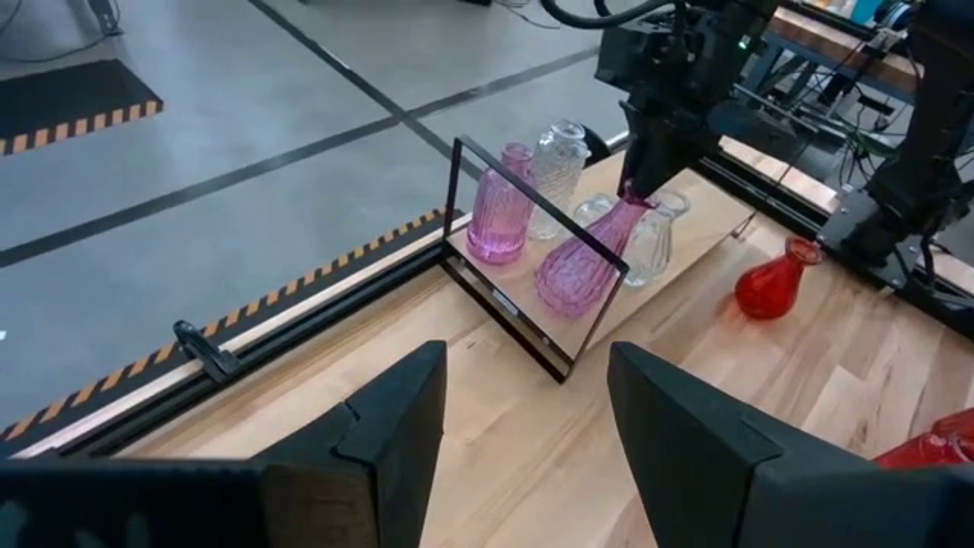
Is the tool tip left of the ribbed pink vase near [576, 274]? Yes.
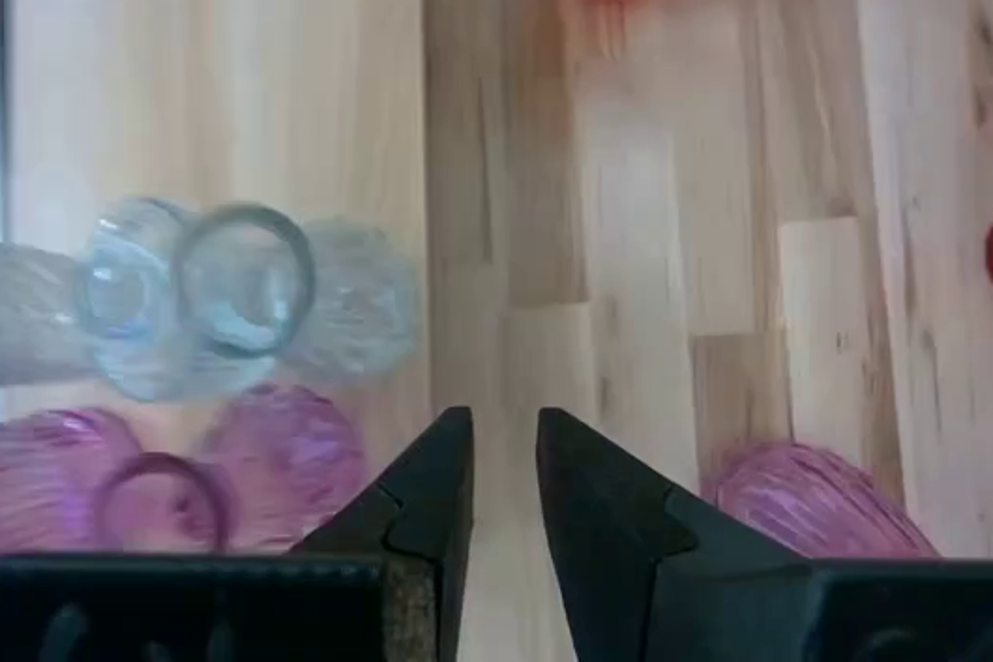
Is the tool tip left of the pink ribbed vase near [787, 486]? Yes.
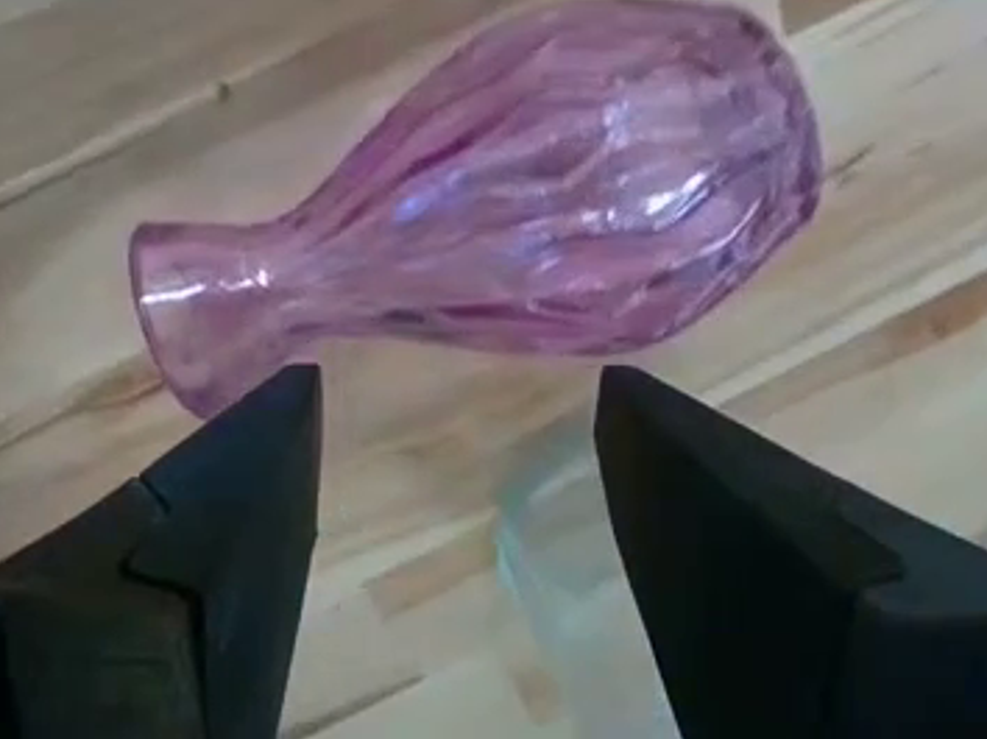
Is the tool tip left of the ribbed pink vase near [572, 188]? Yes.
